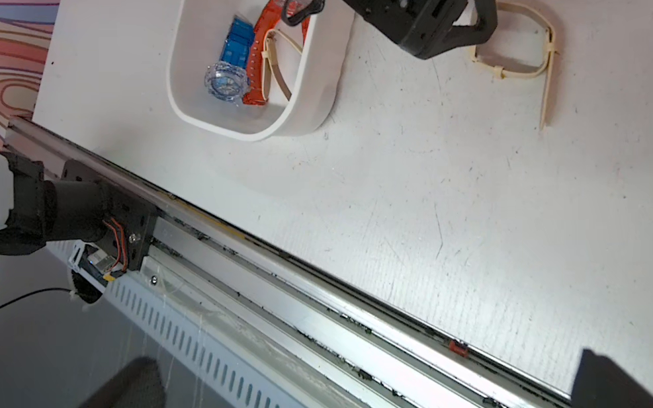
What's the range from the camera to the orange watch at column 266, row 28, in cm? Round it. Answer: 41
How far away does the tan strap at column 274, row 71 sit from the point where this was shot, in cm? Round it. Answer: 40
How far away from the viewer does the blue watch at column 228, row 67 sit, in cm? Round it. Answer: 40
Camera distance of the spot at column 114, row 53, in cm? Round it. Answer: 58
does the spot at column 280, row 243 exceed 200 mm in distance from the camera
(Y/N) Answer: Y
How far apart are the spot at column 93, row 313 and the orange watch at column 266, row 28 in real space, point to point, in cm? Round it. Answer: 38
